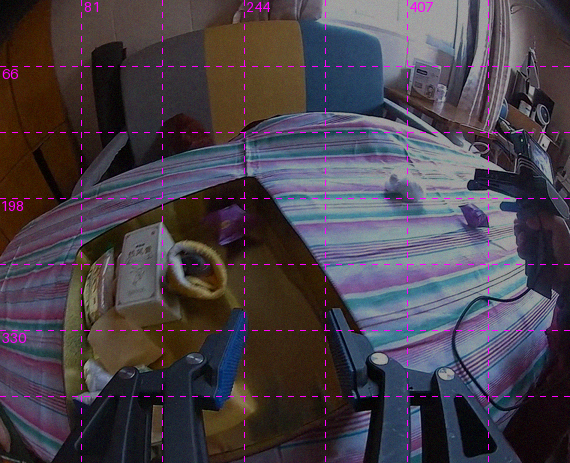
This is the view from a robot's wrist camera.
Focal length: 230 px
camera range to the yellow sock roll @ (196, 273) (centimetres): 19.0
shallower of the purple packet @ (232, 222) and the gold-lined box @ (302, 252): gold-lined box
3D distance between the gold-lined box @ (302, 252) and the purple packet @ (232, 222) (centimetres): 9.3
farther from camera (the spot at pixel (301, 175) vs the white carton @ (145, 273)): spot at pixel (301, 175)
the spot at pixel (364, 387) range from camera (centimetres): 6.3
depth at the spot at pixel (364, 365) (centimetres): 6.8
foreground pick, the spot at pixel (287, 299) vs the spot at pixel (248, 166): spot at pixel (287, 299)
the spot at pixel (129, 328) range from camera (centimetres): 17.4
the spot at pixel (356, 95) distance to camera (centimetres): 86.1
